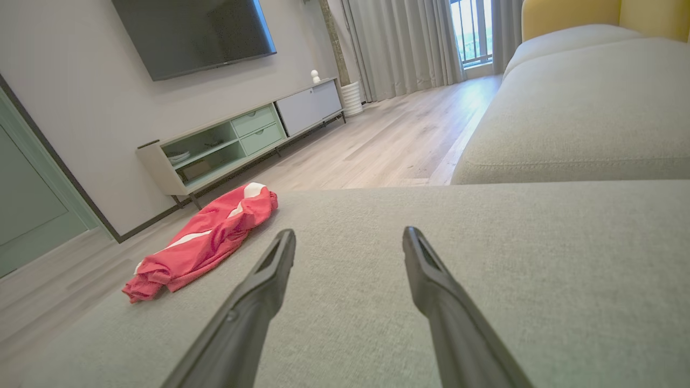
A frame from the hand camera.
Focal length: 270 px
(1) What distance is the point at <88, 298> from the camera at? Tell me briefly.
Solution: Roughly 1.27 m.
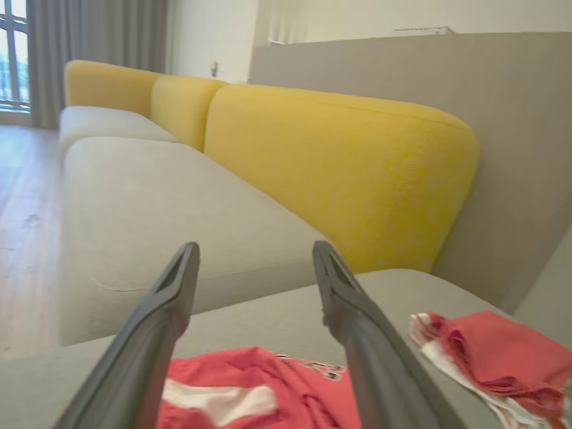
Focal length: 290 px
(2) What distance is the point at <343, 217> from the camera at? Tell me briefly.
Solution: Roughly 0.76 m.
